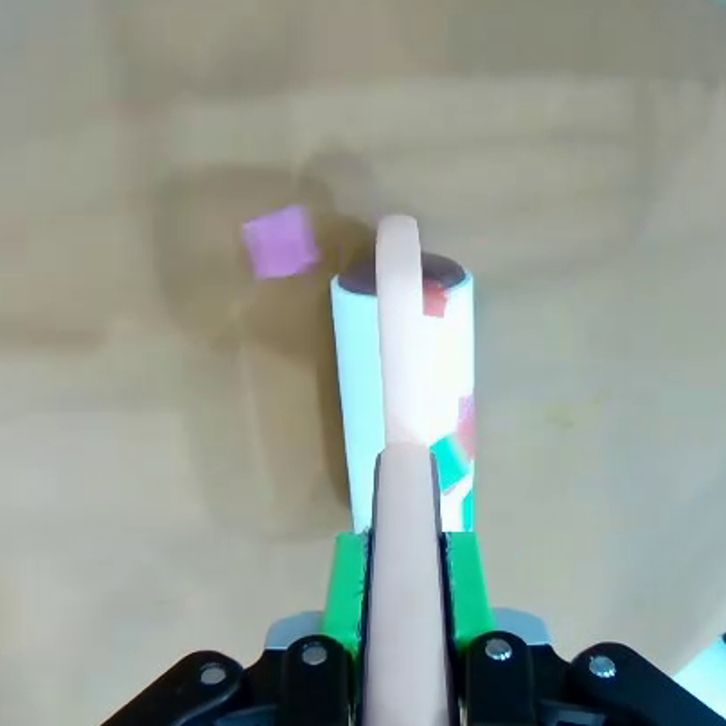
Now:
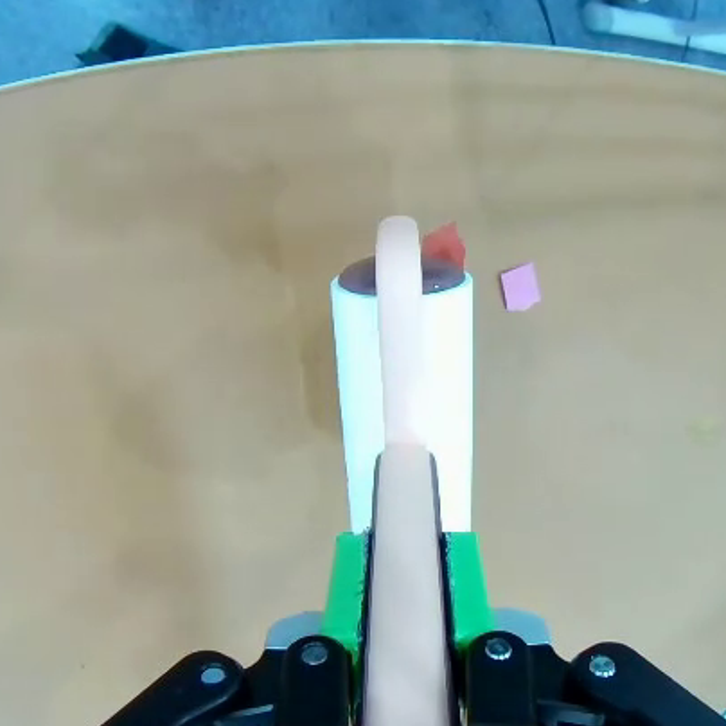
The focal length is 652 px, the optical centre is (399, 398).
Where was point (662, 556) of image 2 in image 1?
[531, 577]
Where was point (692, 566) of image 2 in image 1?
[572, 582]
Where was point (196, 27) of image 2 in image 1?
out of view
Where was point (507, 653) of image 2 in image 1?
on the gripper
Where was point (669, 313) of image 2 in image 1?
[517, 272]
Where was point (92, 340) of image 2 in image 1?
out of view
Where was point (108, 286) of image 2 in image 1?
out of view
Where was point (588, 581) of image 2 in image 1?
hidden
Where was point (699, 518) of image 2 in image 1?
[577, 527]
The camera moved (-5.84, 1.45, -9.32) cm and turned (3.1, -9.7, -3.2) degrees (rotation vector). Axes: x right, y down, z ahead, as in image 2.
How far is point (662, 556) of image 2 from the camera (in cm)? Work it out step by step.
Match in image 1: (531, 577)
Lens distortion: too large to triangulate
Depth ≈ 42.1 cm
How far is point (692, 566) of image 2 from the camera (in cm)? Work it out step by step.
Match in image 1: (572, 582)
Lens distortion: too large to triangulate
Depth ≈ 44.3 cm
